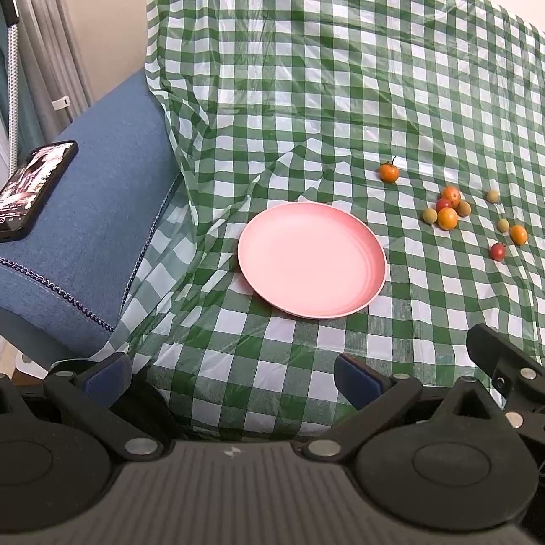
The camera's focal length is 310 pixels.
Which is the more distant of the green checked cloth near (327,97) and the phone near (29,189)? The green checked cloth lies farther out.
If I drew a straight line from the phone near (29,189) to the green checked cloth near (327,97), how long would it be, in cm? Roughly 56.6 cm in a straight line.
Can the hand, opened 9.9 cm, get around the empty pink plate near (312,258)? No
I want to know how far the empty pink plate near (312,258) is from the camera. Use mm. I'd say 414 mm.
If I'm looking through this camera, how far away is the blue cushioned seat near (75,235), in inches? The blue cushioned seat near (75,235) sits about 11.0 in away.
